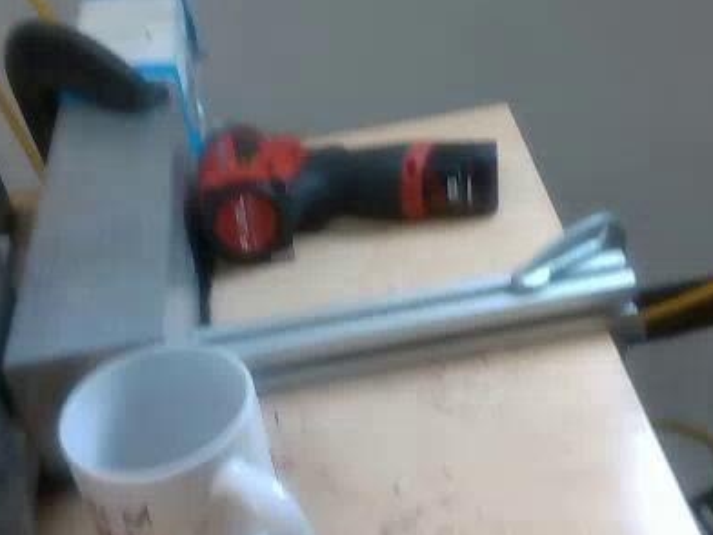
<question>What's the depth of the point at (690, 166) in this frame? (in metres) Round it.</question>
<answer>~1.50 m.</answer>
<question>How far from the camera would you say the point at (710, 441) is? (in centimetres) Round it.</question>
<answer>~154 cm.</answer>
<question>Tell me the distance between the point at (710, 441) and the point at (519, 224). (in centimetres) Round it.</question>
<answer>~100 cm.</answer>
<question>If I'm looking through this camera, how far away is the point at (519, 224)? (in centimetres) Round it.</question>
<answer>~67 cm.</answer>
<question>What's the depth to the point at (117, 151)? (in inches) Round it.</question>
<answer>~26 in.</answer>
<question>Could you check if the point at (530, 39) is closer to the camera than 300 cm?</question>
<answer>Yes.</answer>
